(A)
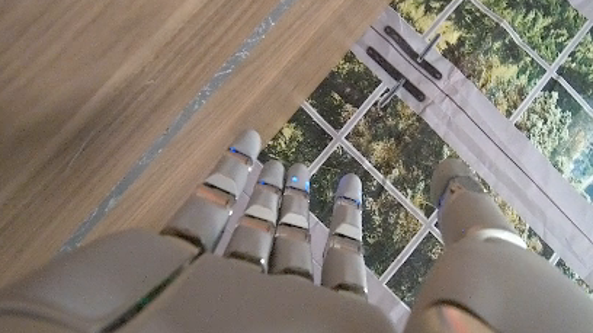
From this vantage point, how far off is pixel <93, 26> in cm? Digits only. 17.2
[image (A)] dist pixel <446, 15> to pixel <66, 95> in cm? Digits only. 56.1
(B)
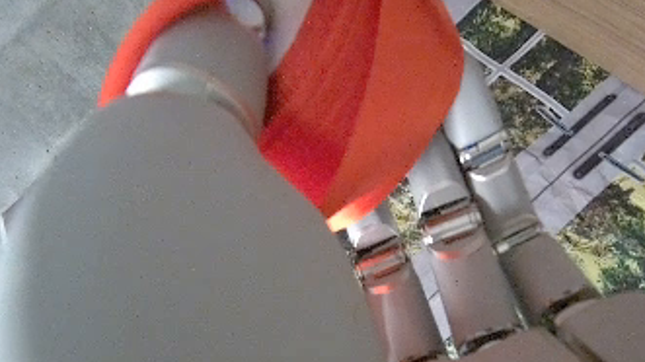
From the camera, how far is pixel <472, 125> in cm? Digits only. 12.6
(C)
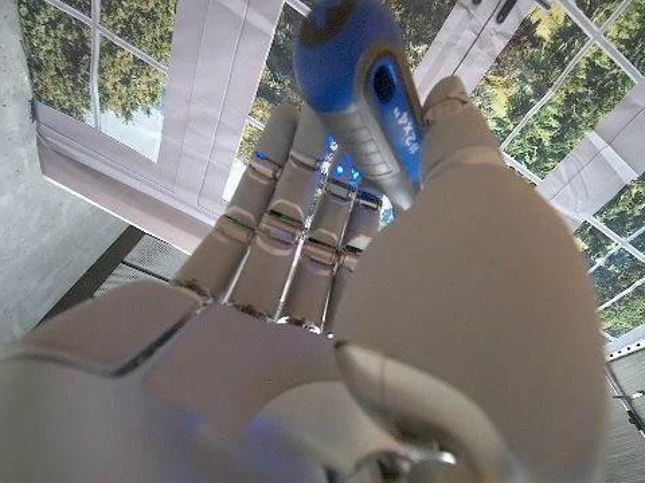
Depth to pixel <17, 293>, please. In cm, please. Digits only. 99.7
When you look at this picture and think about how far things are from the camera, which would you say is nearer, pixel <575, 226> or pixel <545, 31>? pixel <545, 31>
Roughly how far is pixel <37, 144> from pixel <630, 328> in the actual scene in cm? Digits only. 154.3
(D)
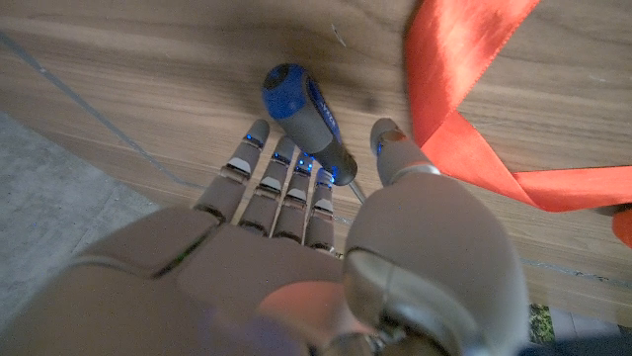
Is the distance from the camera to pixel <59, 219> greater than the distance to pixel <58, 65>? Yes.
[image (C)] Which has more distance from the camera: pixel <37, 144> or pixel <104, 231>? pixel <104, 231>
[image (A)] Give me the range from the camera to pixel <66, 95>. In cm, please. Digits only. 18.6
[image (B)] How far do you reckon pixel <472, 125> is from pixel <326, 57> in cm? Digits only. 5.0
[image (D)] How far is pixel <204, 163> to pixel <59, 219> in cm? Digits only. 46.6
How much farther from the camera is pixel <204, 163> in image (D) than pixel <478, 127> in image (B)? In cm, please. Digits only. 12.2
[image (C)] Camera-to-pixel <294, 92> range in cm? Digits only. 55.8
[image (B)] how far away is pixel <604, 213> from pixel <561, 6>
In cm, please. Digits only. 26.3
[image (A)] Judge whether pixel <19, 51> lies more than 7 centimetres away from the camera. Yes.
